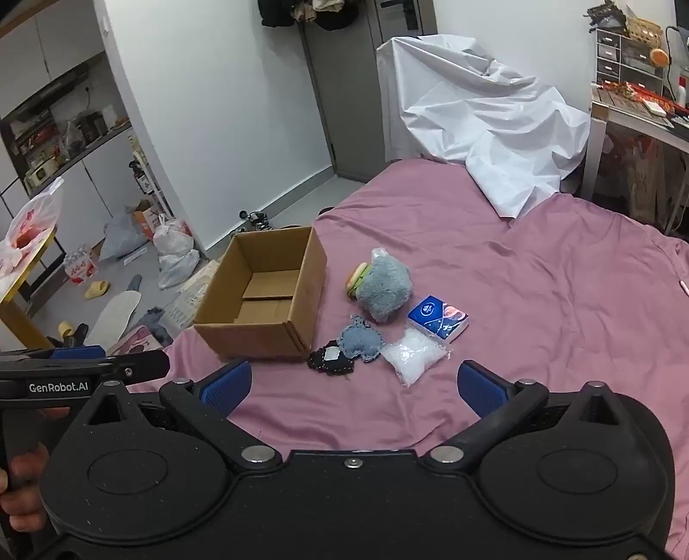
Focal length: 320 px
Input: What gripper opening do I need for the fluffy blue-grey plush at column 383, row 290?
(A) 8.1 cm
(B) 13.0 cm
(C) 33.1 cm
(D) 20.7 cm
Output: A
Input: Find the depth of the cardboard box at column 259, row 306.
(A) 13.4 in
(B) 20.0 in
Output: B
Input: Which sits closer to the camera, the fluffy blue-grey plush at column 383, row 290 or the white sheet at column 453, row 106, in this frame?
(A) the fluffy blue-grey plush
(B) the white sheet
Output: A
